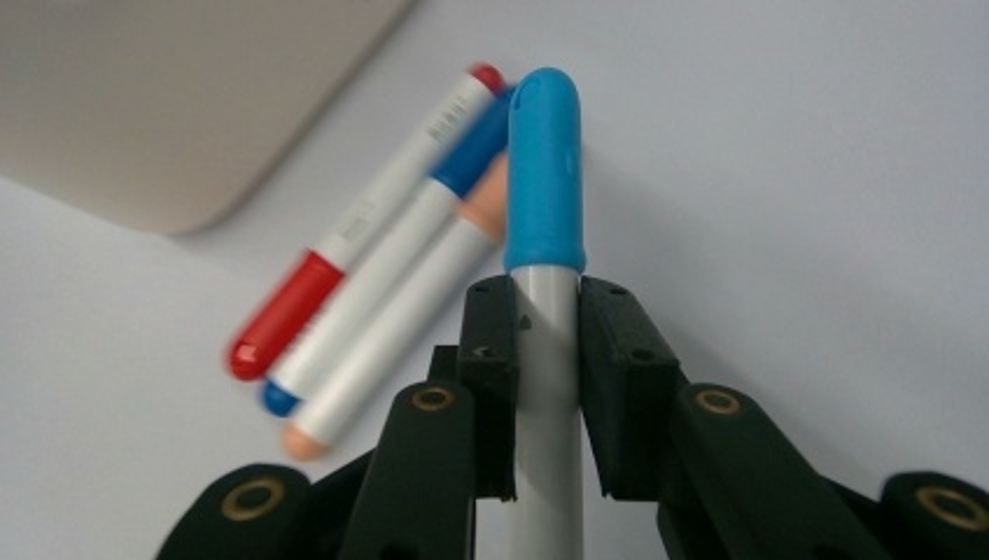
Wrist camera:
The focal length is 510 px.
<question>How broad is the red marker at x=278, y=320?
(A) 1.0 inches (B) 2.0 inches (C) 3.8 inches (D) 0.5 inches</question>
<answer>(D) 0.5 inches</answer>
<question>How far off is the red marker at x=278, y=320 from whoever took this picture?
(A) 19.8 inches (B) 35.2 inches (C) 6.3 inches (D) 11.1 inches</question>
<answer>(C) 6.3 inches</answer>
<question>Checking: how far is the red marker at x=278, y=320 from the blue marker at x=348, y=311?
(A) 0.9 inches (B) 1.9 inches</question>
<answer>(A) 0.9 inches</answer>
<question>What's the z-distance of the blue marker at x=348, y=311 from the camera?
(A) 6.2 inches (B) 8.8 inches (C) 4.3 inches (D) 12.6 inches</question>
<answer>(A) 6.2 inches</answer>
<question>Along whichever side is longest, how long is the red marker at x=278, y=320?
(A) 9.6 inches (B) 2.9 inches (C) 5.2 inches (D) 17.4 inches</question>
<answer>(C) 5.2 inches</answer>
